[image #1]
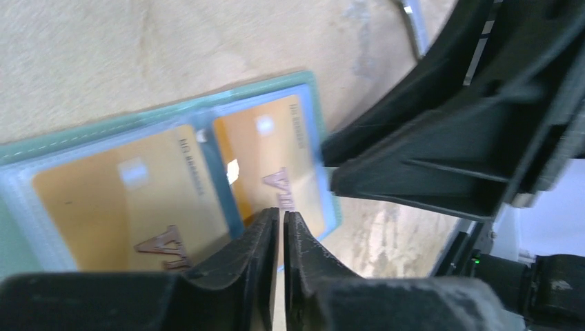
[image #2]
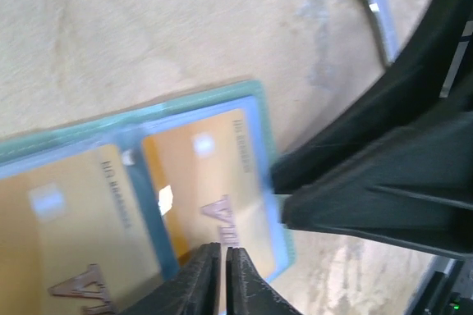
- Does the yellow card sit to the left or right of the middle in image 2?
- left
